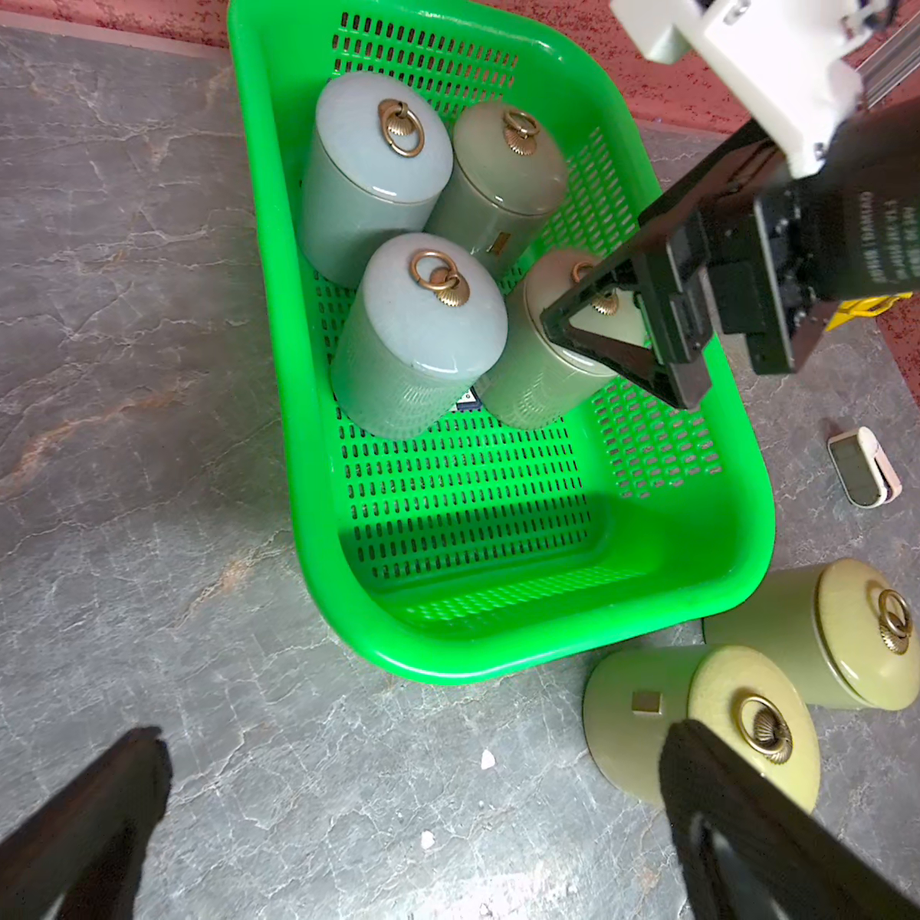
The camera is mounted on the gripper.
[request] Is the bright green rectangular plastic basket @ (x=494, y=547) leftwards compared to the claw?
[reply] no
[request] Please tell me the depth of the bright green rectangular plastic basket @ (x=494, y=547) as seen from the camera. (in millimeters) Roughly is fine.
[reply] 329 millimeters
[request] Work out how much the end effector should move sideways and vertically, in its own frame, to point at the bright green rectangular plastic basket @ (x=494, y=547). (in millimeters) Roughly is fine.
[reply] 51 millimeters right, then 109 millimeters down
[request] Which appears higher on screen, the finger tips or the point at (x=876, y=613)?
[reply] the point at (x=876, y=613)
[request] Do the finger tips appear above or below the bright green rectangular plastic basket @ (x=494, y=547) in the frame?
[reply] below
